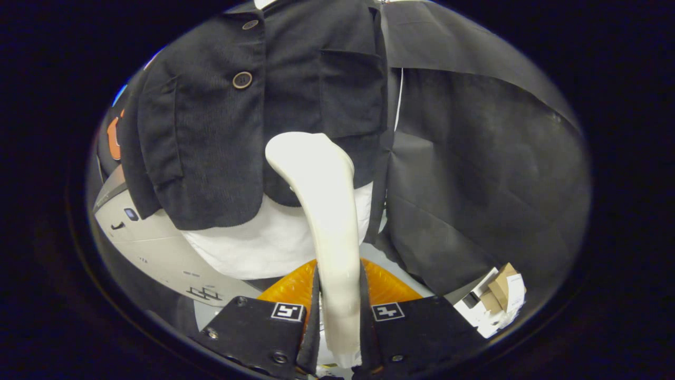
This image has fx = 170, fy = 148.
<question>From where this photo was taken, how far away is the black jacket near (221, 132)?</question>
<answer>About 13.6 cm from the camera.</answer>
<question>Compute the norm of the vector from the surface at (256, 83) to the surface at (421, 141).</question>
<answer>~72.3 cm</answer>
